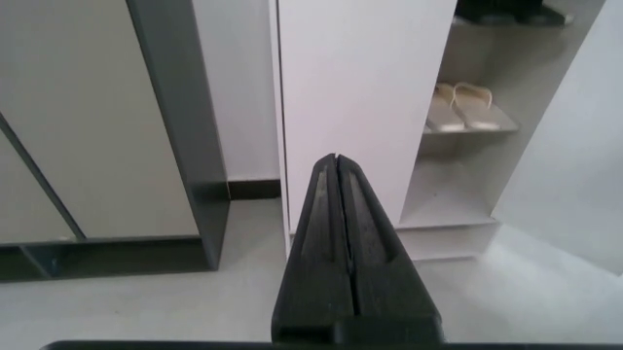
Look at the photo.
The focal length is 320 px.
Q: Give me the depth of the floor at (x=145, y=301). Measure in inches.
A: roughly 25.1 in
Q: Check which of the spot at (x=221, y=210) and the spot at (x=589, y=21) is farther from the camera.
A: the spot at (x=221, y=210)
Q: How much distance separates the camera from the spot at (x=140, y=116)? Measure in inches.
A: roughly 17.6 in
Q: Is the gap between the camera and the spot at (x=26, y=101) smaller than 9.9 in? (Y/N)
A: N
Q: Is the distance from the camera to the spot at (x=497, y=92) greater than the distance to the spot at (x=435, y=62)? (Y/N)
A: Y
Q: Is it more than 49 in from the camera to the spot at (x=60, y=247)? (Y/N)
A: N
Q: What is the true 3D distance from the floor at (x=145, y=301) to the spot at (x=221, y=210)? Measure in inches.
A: roughly 9.5 in
